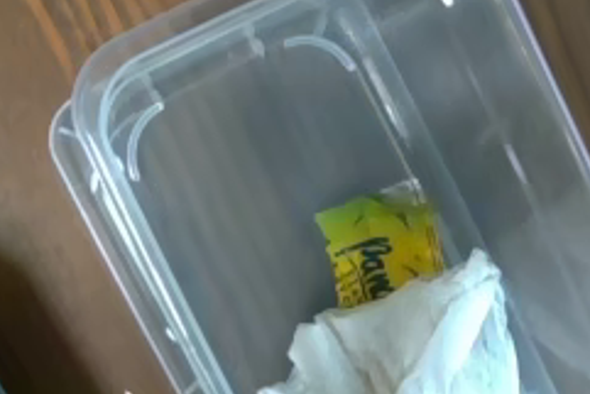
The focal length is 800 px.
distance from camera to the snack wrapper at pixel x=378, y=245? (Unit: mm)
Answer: 314
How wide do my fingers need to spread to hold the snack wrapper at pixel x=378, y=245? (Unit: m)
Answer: 0.044
